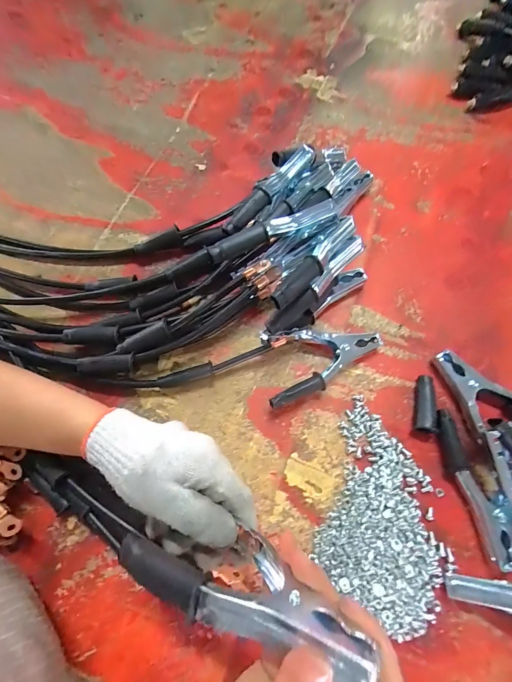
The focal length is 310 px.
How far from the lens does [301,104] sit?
20.67 inches

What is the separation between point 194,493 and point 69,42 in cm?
89.7

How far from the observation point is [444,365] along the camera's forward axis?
346mm

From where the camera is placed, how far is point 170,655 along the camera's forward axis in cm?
27.6

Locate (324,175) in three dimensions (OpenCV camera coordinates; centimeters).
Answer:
(8.4, -20.4, 38.1)

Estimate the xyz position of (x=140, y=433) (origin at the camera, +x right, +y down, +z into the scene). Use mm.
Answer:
(-90, 72, 240)

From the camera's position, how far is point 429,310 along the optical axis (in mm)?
389

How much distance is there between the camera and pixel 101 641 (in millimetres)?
279

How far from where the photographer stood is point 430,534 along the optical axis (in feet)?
0.993

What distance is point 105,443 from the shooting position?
230 mm

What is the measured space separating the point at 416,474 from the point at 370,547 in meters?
0.087

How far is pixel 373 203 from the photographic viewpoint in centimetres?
45.0

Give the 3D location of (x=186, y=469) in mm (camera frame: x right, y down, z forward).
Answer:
(-50, 92, 221)

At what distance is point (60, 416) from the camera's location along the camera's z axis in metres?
0.246

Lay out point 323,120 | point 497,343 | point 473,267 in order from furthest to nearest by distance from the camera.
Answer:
1. point 323,120
2. point 473,267
3. point 497,343

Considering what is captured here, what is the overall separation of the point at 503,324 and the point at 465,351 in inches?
2.53

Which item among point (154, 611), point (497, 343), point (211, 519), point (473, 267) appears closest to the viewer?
point (211, 519)

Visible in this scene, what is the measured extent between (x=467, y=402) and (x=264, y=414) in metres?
0.218

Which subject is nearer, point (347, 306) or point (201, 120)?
point (347, 306)

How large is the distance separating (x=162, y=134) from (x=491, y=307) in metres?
0.556

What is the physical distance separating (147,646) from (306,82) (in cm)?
80.3

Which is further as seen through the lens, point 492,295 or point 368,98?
point 368,98

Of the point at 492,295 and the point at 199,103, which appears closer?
the point at 492,295
